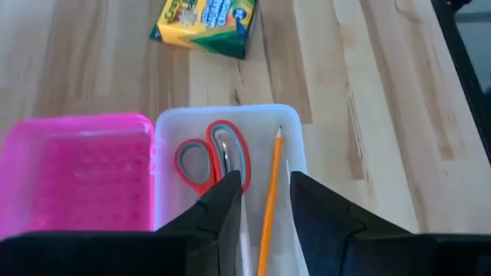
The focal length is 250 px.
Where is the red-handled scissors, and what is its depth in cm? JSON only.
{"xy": [209, 158], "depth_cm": 24.2}
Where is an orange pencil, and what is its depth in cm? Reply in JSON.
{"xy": [278, 142], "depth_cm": 25.2}
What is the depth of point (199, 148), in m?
0.251
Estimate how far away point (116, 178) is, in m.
0.243
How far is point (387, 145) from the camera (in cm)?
26.3
